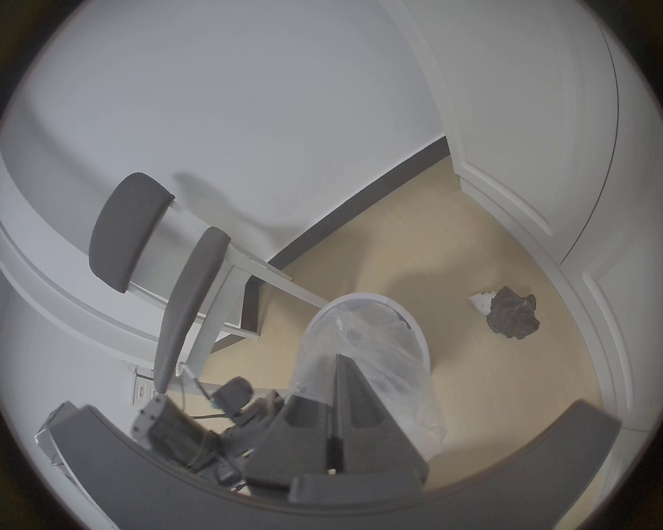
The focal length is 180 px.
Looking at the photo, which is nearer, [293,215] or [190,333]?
[190,333]

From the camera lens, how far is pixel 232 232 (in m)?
0.711

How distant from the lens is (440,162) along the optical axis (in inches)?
24.00

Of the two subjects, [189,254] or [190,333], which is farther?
[189,254]

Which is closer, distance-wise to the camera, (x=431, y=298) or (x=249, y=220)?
(x=431, y=298)

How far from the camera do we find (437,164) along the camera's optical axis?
2.020 ft

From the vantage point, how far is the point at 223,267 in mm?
312

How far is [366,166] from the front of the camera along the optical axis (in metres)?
0.615

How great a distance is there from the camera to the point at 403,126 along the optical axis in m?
0.508

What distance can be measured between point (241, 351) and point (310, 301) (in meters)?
0.676

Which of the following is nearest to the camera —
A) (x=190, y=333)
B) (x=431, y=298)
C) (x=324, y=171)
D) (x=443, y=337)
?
(x=190, y=333)

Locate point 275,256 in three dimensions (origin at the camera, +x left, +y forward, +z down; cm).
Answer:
(27.7, 85.7, -4.4)

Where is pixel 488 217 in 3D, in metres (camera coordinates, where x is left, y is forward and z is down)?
(-0.465, 0.413, -0.142)

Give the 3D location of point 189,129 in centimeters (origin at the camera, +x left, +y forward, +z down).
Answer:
(45.1, 38.1, -43.3)

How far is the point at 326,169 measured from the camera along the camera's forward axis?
600 millimetres

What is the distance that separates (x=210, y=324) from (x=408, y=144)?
0.821 meters

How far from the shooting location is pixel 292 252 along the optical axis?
85.4 centimetres

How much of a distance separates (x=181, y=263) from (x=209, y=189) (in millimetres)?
355

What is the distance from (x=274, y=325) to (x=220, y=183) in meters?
0.627

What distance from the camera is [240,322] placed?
0.774 metres

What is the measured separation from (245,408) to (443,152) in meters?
0.937

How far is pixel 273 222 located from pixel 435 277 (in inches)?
25.10

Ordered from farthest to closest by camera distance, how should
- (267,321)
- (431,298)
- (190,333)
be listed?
(267,321)
(431,298)
(190,333)
